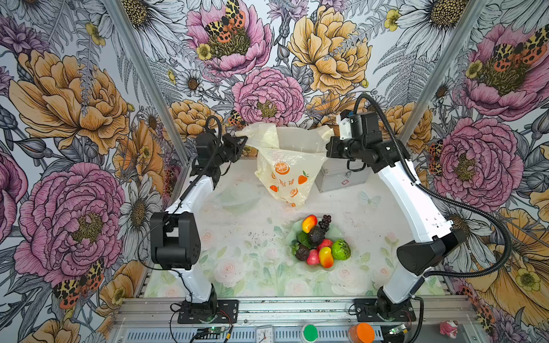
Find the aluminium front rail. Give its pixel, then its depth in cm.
(458, 308), 76.8 cm
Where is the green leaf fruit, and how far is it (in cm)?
(303, 237), 86.4 cm
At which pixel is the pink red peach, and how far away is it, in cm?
(313, 258), 81.4 cm
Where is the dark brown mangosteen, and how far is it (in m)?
(302, 253), 0.808 m
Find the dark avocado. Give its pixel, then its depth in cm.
(317, 234), 83.0 cm
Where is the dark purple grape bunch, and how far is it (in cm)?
(324, 224), 90.3 cm
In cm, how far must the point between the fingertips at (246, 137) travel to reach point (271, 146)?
10.5
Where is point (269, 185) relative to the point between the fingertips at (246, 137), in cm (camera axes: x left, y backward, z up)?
-8.6, -4.3, -19.2
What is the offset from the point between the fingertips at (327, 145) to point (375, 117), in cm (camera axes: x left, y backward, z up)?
-7.3, 22.6, 3.6
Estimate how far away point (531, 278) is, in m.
0.587
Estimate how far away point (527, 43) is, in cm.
60.2
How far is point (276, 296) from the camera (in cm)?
78.6
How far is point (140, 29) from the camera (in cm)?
80.2
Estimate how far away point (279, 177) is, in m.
0.828
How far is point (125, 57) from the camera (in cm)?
79.9
